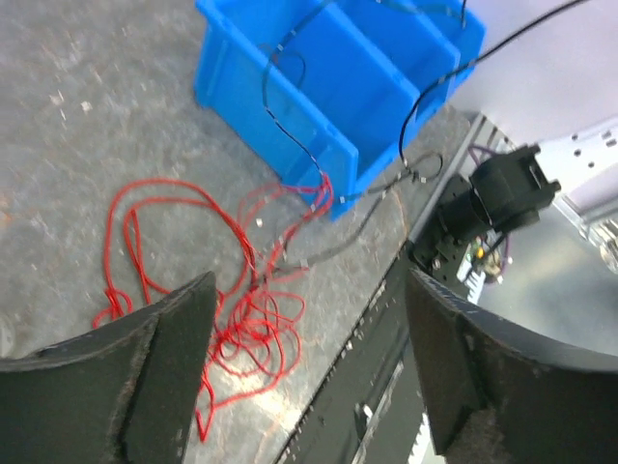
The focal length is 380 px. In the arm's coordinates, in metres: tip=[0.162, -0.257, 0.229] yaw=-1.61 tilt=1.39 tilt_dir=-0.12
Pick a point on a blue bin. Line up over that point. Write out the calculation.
Blue bin: pixel (242, 87)
Spot straight below the gripper: (202, 368)
Offset right in the image ≈ -0.010 m (measured parallel to the ground, though from here the point appears right of the landing spot)
Offset up in the image ≈ 0.258 m
Image right, in the arm's axes = (cos(yaw), sin(yaw)) = (cos(-1.61), sin(-1.61)) = (-0.039, -0.999)
Image up, in the arm's axes = (-sin(yaw), cos(yaw)) = (0.999, -0.039)
Move = offset right × image right + offset up × image up = -0.010 × (-0.039, -0.999) + 0.258 × (0.999, -0.039) = (0.258, 0.000) m
Target = tip + move = (0.162, -0.257) + (0.258, 0.000) = (0.420, -0.257) m
Length of the move = √(0.258² + 0.000²) = 0.258 m
Lined up already (within 0.02 m)? 0.258 ≥ 0.02, so no
